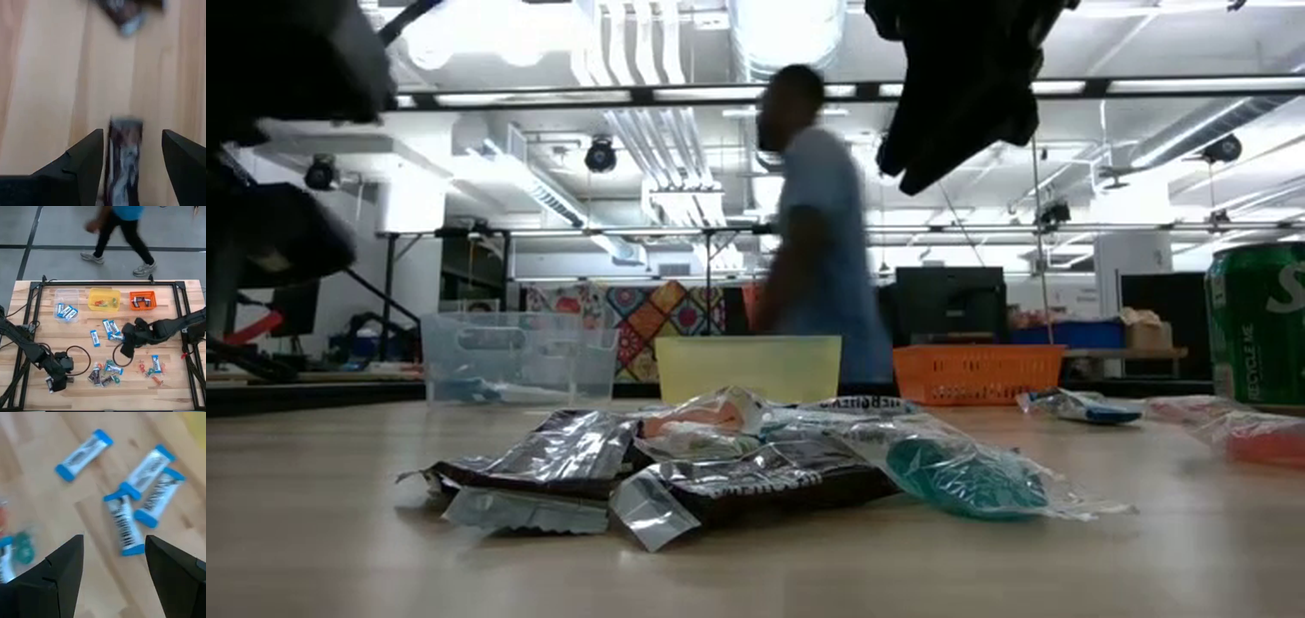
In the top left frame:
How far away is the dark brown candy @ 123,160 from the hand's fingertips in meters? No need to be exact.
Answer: Right now, the dark brown candy @ 123,160 is 0.04 m from the gripper tips.
